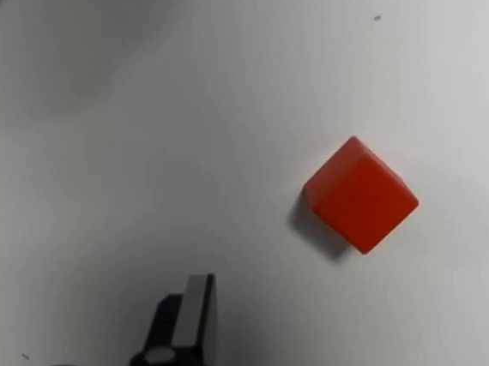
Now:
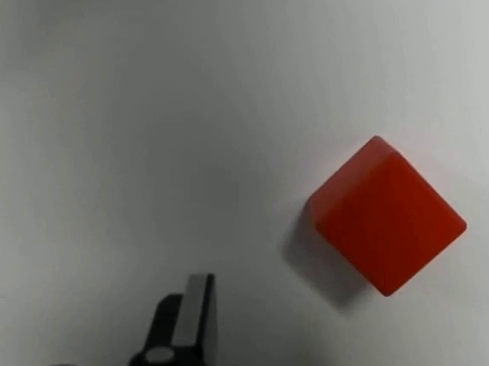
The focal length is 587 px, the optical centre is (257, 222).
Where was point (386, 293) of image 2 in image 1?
[364, 252]
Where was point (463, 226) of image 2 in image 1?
[416, 203]
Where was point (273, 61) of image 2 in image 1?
[273, 86]
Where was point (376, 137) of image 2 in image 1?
[353, 137]
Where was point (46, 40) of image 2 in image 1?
[104, 80]
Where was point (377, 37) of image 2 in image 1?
[349, 65]
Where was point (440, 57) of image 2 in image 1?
[396, 76]
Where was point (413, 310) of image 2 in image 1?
[385, 261]
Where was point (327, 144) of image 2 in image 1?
[316, 144]
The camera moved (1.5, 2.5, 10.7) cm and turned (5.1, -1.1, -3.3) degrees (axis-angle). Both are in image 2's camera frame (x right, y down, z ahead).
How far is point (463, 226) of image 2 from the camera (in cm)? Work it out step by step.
In image 1: (416, 203)
Lens distortion: small
Corrected for the turn = (416, 203) rotated by (-5.1, 1.1, 3.3) degrees = (428, 265)
Shift in y = 265 - 226 = 39 px
Pixels from centre = 265 - 222 = 43 px
Depth = (focal length * move down - pixels from centre * move ahead) / shift = (587 * 2.5 - 43 * 10.7) / 39 = (1467.5 - 460.1) / 39 = 1007.4 / 39 = 25.8 cm
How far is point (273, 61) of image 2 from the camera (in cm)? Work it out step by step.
In image 1: (273, 86)
Lens distortion: small
Corrected for the turn = (273, 86) rotated by (-5.1, 1.1, 3.3) degrees = (290, 141)
Shift in y = 141 - 61 = 80 px
Pixels from centre = 141 - 222 = -81 px
Depth = (focal length * move down - pixels from centre * move ahead) / shift = (587 * 2.5 - (-81) * 10.7) / 80 = (1467.5 - (-866.7)) / 80 = 2334.2 / 80 = 29.2 cm
